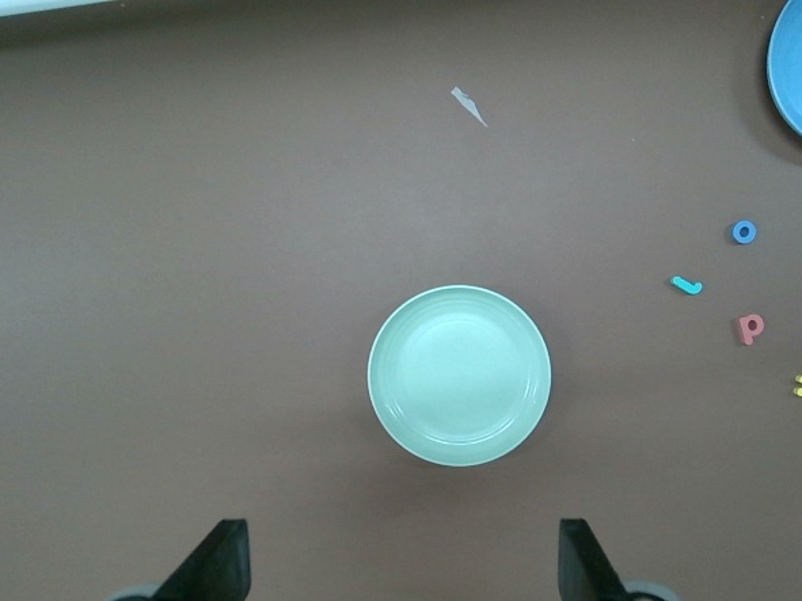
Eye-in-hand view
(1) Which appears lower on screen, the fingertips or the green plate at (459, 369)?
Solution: the fingertips
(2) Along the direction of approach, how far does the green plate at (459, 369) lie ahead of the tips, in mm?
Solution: roughly 425 mm
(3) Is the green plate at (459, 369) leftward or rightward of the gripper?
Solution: right
